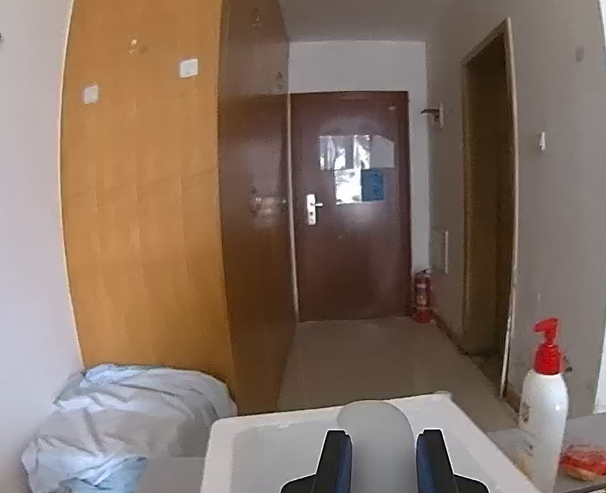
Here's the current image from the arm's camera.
| the surface at x=475, y=412 depth from viewpoint | 2.01 metres |
| the surface at x=495, y=458 ↔ the surface at x=331, y=349 distance | 3.05 metres |
| the surface at x=331, y=349 z distance from camera | 3.21 metres |
| more remote of the surface at x=495, y=458 and the surface at x=532, y=100 | the surface at x=532, y=100 |
